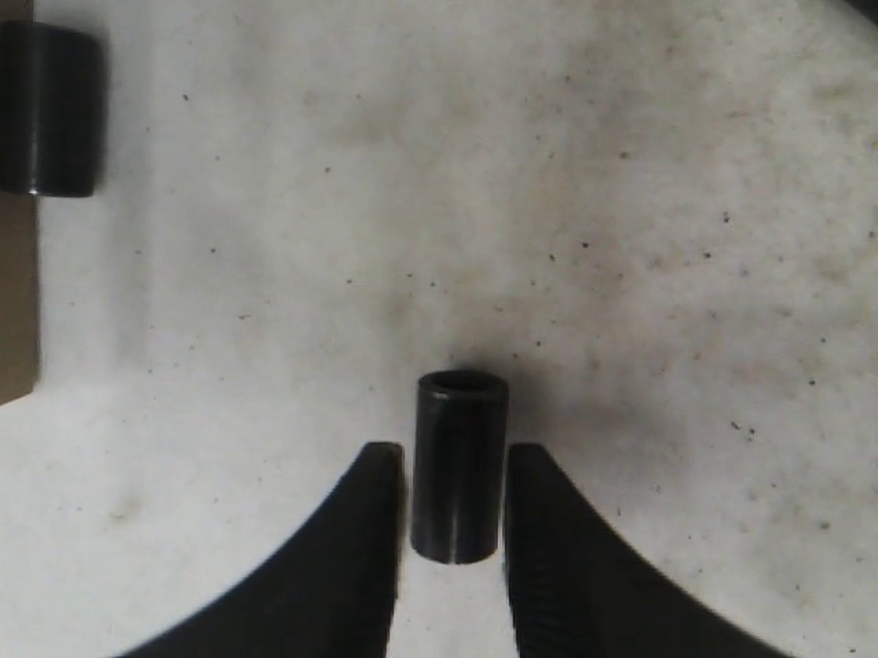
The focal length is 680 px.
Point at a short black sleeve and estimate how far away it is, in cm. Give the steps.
Location: (463, 413)
Edges: (454, 564), (464, 371)
Span in the image = √((464 - 454)² + (564 - 371)²) = 193 px
True span ≈ 3.7 cm
Depth = focal length · true span / span in the image = 680 · 3.7 / 193 = 13.0 cm
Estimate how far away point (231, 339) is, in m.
0.15
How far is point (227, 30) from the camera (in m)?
0.14
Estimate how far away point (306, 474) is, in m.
0.15
